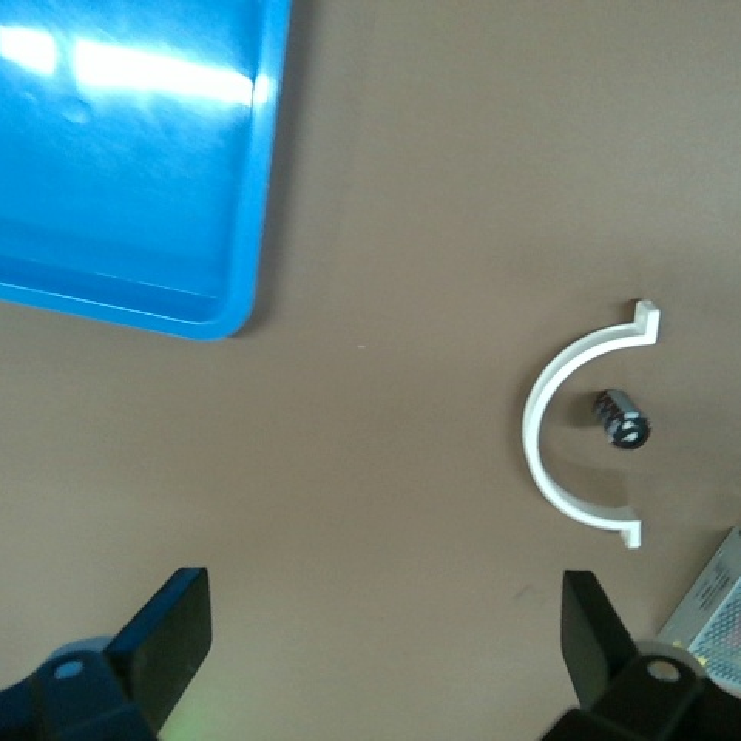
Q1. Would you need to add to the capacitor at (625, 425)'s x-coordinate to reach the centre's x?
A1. No.

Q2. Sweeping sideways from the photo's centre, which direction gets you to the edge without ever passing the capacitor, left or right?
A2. Left.

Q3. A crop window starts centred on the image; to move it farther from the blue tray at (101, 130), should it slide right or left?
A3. Right.

